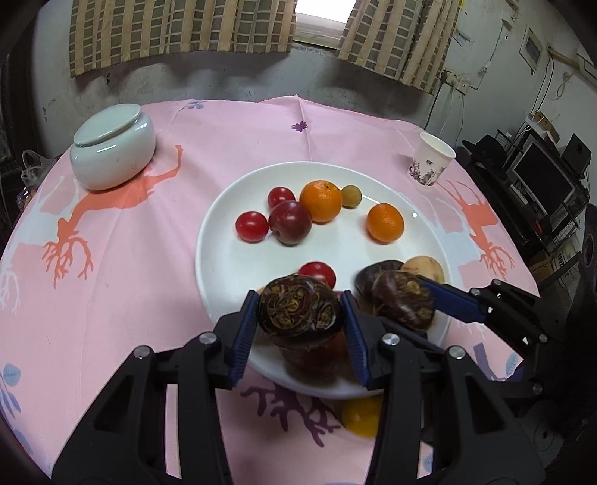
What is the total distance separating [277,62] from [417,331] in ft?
3.05

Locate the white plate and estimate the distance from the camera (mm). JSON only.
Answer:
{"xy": [224, 269], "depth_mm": 190}

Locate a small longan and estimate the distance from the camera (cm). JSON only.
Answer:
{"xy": [351, 196], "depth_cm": 26.5}

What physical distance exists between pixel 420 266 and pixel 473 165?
1.27m

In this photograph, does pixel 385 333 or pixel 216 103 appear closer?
pixel 385 333

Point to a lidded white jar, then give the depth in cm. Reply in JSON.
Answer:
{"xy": [112, 149], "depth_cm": 19.3}

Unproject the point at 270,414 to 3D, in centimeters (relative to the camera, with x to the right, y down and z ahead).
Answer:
(-2.1, 13.3, 13.3)

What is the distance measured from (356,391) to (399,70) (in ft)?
2.98

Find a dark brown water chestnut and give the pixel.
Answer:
(300, 313)

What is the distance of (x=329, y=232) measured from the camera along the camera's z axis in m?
0.25

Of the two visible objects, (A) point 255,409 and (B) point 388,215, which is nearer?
(A) point 255,409

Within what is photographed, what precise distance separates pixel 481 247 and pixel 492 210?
0.16m

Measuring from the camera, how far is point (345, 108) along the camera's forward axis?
2.927 feet

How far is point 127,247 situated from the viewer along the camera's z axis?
0.18 meters

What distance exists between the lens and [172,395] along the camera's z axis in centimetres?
12.3

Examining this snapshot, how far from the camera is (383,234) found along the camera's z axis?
0.774 ft

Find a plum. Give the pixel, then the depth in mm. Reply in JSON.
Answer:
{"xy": [290, 223], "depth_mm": 205}

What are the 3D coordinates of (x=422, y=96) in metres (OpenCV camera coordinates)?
(0.595, -0.668, 0.825)

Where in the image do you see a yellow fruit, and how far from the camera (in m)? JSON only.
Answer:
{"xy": [362, 416], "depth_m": 0.116}

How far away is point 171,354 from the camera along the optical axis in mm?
71

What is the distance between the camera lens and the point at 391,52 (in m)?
0.55

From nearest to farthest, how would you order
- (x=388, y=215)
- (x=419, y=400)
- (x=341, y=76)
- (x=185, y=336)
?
(x=419, y=400) < (x=185, y=336) < (x=388, y=215) < (x=341, y=76)

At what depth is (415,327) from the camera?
0.11m
